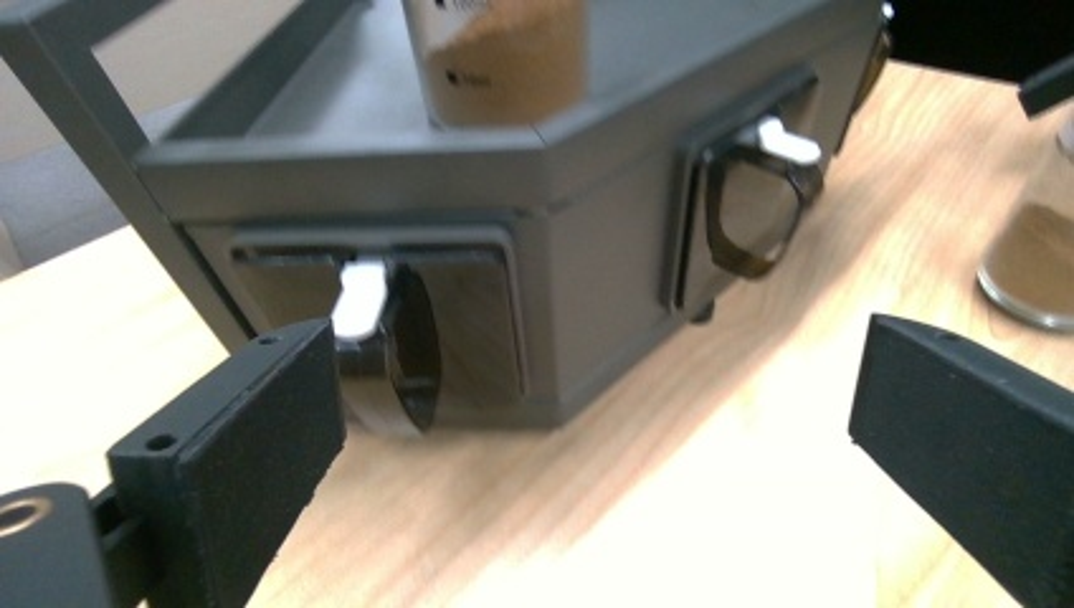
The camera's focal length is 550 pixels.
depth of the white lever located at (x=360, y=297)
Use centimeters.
11.9 cm
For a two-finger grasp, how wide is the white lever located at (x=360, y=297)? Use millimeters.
10 mm
